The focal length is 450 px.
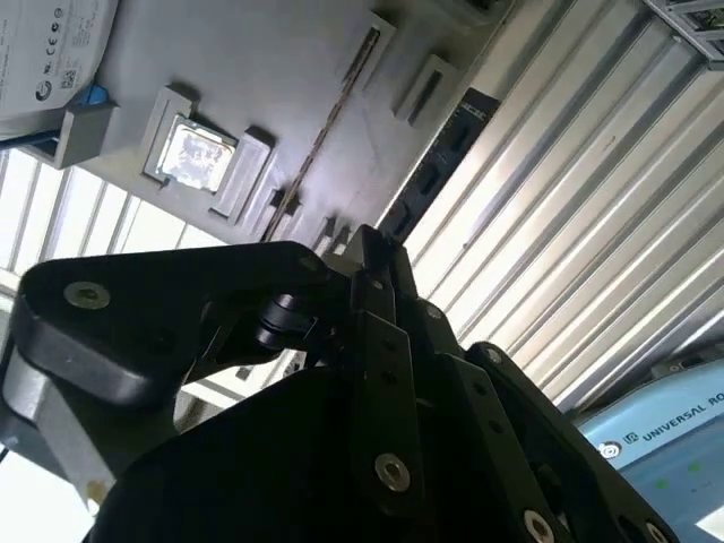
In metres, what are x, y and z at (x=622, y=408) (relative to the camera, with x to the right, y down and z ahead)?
(0.184, 0.097, 0.312)

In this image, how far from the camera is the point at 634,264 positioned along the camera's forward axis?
0.29m

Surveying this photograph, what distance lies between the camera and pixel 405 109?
0.770ft

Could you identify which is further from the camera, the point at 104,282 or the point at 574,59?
the point at 574,59

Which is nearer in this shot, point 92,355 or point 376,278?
point 92,355

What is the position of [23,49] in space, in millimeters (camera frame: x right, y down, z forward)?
(-136, -89, 179)

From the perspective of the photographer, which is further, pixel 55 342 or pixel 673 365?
pixel 673 365

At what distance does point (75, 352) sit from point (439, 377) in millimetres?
68

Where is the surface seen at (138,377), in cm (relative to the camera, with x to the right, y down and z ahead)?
(-3.3, 1.6, 6.6)

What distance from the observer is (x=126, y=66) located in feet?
0.78

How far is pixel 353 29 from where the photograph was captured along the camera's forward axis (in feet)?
0.74

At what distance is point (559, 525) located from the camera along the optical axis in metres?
0.07

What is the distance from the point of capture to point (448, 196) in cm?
27.4

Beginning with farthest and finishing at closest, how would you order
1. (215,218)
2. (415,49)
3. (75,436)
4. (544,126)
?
(215,218), (544,126), (415,49), (75,436)

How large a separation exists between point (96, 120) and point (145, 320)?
0.696 ft

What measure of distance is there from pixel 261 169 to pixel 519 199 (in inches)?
6.13

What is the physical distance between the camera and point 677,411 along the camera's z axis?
0.30 meters

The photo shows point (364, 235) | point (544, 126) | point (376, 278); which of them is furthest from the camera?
point (544, 126)

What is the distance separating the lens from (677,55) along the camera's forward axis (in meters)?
0.23

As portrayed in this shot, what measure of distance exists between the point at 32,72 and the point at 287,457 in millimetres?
212

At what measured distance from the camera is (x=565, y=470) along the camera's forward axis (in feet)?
0.29

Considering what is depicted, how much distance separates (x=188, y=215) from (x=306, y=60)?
0.384 ft

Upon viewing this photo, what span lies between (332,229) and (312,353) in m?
0.17
